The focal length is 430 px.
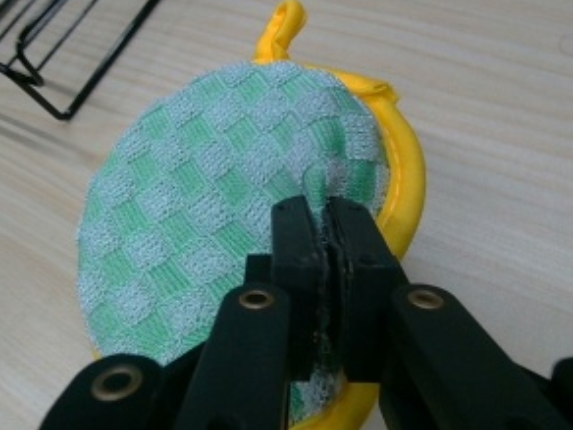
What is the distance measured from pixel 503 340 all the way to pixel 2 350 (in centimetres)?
20.7

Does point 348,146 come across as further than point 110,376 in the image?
Yes

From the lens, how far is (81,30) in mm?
259

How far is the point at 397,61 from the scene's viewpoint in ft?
0.685

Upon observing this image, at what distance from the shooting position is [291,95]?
134mm

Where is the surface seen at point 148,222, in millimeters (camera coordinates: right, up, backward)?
(-42, -2, -128)

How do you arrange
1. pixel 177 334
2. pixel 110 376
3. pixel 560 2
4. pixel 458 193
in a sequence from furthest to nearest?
pixel 560 2
pixel 458 193
pixel 177 334
pixel 110 376

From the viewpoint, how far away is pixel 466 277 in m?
0.166

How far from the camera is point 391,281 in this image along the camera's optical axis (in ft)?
0.253

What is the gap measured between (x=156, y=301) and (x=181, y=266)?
11mm

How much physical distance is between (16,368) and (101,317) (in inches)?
3.83

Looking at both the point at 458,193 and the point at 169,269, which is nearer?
the point at 169,269

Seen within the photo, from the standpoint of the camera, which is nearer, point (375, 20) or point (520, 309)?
point (520, 309)

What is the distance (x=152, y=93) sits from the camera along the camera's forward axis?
229 millimetres

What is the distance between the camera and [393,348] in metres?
0.073

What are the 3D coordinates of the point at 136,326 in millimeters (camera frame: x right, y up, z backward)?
(-40, -30, -113)

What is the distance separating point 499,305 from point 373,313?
10.5cm

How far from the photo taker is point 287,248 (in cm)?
8.3

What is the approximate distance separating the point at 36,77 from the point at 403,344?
0.261 metres

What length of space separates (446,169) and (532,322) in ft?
0.222

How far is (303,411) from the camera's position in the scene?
0.093 metres

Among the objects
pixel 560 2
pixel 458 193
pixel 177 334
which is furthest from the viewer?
pixel 560 2

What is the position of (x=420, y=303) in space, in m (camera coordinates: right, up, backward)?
(0.022, -0.015, -0.072)
